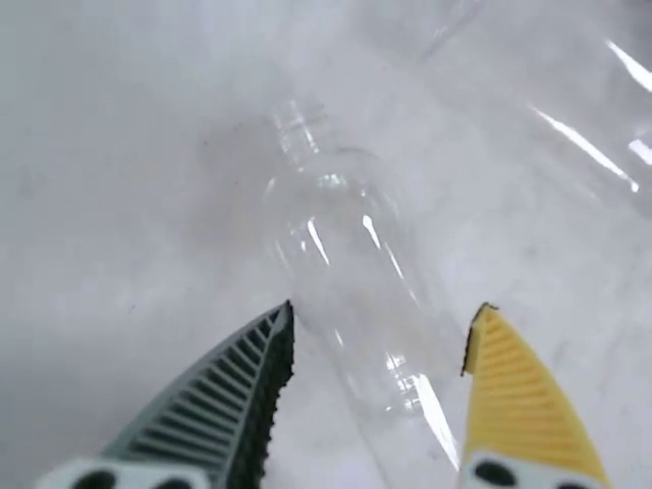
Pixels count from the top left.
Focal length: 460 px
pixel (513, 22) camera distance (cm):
14
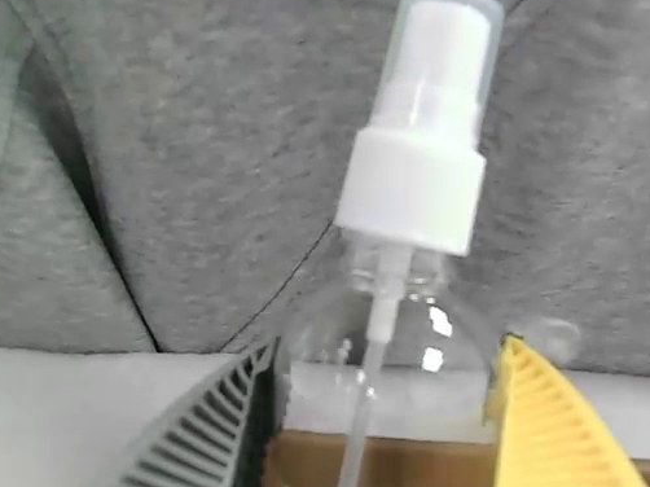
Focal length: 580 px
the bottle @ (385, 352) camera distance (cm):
10
